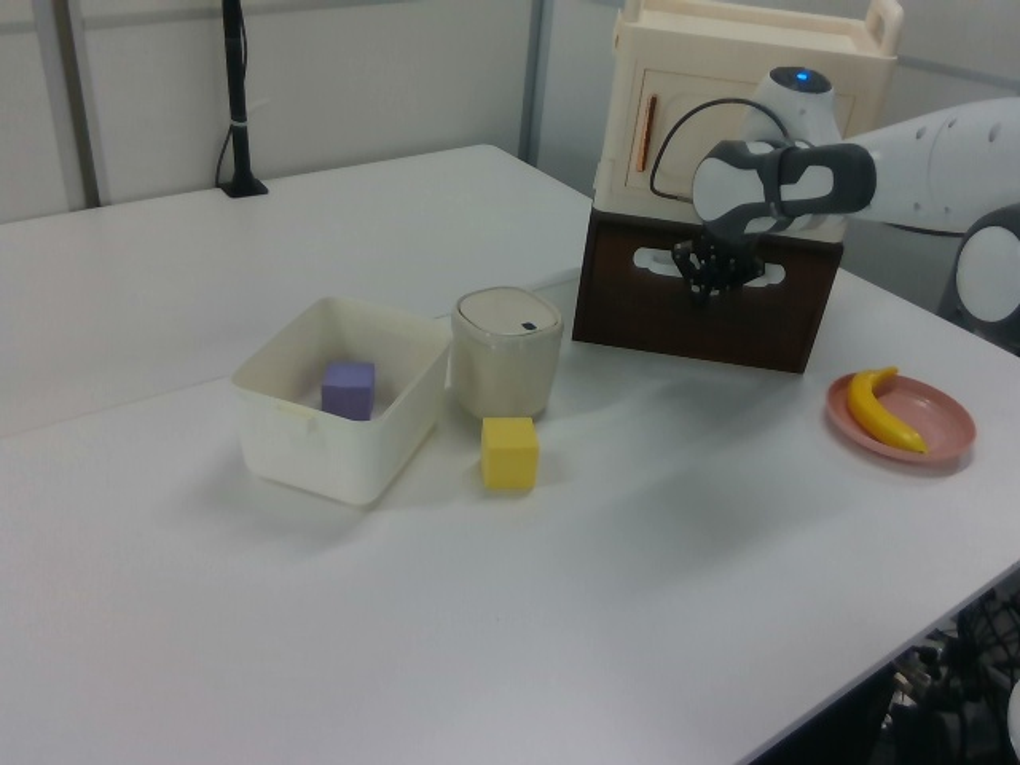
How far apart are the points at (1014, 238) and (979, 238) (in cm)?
3.2
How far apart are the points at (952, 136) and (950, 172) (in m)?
0.03
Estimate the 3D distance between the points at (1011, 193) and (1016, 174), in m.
0.02
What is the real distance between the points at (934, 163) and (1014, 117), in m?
0.07
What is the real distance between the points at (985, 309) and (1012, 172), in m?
0.12
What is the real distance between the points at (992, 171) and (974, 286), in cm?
11.6
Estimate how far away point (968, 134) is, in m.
0.77
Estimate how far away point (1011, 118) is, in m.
0.74
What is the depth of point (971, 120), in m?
0.78
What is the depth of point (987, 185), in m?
0.75
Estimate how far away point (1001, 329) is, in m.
0.69
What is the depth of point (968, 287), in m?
0.70
